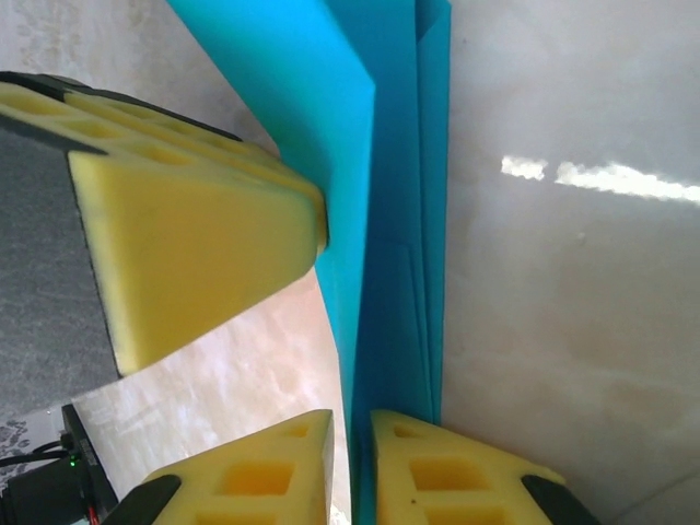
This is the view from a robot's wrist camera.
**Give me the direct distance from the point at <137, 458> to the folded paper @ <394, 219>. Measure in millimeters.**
~290 millimeters

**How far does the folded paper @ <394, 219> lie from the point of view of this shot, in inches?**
~2.9 inches

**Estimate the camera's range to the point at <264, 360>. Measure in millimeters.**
~131 millimeters

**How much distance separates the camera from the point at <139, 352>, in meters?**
~0.061 meters

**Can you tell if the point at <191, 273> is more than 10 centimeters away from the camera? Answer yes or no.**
no

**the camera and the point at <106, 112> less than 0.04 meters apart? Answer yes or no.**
no

